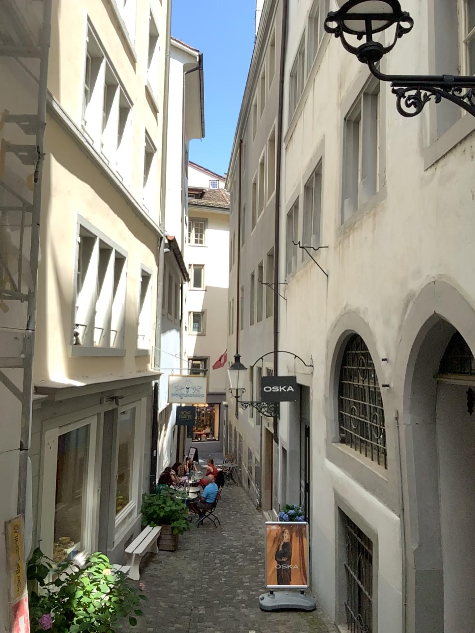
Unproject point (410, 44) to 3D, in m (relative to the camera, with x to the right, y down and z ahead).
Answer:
(1.46, -2.30, 4.51)

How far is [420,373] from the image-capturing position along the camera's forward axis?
4449 millimetres

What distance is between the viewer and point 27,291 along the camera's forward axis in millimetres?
3125

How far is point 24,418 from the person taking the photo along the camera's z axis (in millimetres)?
3209

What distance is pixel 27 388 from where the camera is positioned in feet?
10.6

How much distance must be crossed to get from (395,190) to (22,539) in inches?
155

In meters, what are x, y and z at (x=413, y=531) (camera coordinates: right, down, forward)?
(1.49, 1.85, 4.52)

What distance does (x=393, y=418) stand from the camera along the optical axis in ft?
15.4

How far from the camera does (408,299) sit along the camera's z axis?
438cm

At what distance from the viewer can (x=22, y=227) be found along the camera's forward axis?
2998mm

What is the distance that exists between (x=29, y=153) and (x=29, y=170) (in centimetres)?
9

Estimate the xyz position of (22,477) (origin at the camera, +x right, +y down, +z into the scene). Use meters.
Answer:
(-1.30, 0.98, 3.19)

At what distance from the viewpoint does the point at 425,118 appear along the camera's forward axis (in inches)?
161

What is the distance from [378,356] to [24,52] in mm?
3689

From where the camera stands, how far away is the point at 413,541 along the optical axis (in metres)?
4.52
